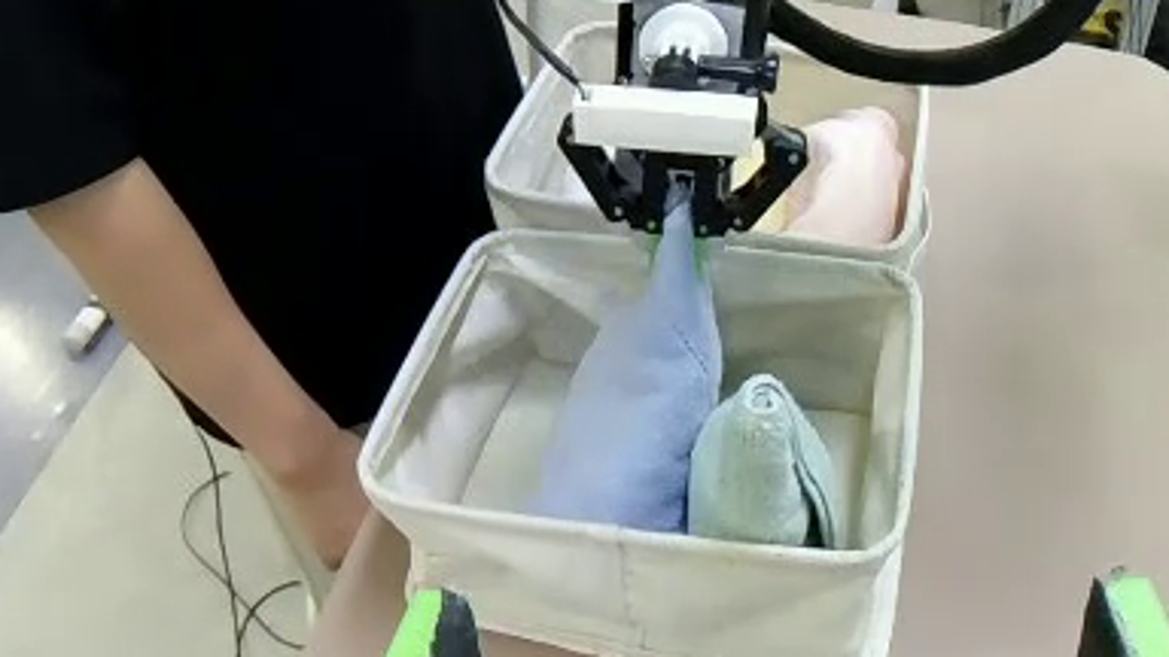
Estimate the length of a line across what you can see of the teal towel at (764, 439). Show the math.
Actual size ≈ 8.3 cm
Edges: (764, 375), (764, 542)
Size in the image = 542 − 375 = 167 px
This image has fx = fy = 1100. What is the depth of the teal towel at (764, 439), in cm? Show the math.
Distance = focal length × actual size ÷ size in the image = 1100 × 8.3 ÷ 167 = 54.7 cm
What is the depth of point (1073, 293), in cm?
85.4
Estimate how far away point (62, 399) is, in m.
1.805
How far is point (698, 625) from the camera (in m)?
0.556
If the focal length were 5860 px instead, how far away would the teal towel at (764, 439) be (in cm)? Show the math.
Distance = focal length × actual size ÷ size in the image = 5860 × 8.3 ÷ 167 = 291.2 cm
